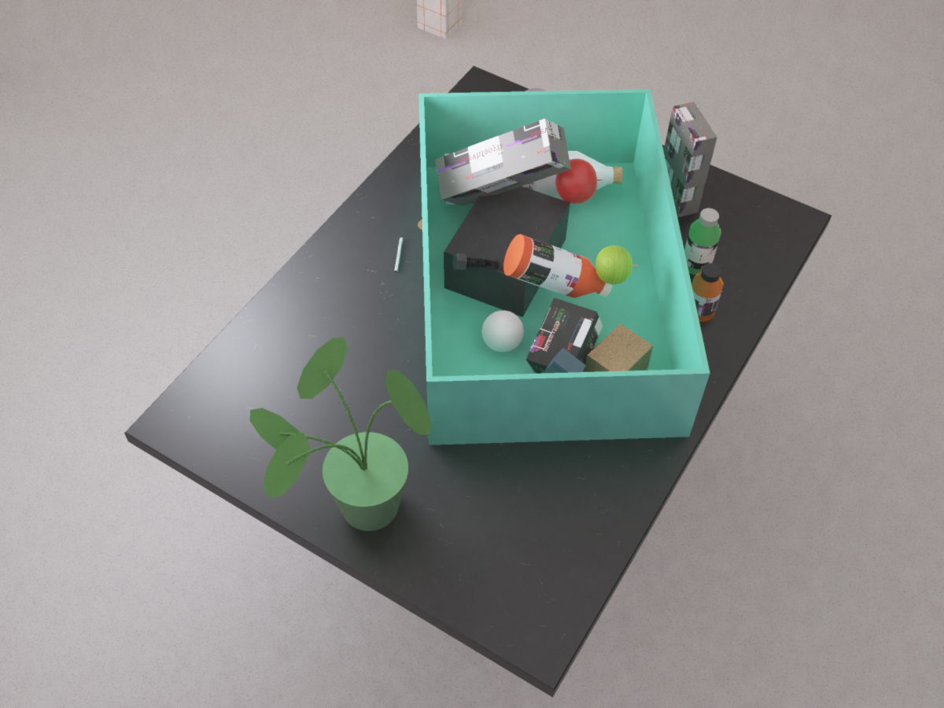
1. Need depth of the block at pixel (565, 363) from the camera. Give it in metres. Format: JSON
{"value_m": 1.65}
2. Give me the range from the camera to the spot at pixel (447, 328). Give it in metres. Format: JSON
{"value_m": 1.82}
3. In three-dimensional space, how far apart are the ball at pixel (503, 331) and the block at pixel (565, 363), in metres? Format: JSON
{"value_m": 0.14}
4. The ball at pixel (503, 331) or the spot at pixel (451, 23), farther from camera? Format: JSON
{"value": "spot at pixel (451, 23)"}
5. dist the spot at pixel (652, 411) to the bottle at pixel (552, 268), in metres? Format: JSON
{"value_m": 0.27}
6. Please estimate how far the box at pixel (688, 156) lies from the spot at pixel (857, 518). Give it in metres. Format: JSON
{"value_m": 0.96}
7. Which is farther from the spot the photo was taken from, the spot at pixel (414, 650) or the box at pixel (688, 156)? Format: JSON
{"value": "spot at pixel (414, 650)"}
